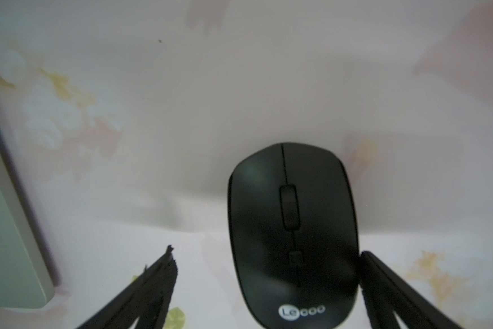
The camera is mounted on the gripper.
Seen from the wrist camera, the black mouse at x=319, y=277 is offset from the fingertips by 0.021 m right.
